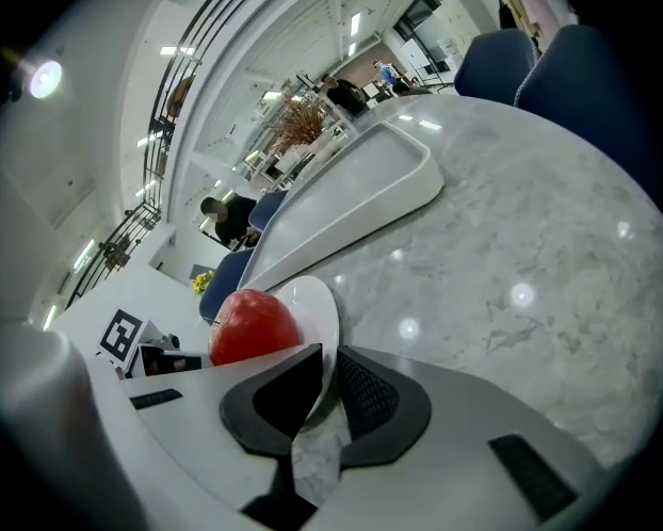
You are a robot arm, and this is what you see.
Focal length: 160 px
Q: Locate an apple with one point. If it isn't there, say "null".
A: x=255, y=323
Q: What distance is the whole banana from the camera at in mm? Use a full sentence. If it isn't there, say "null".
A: null
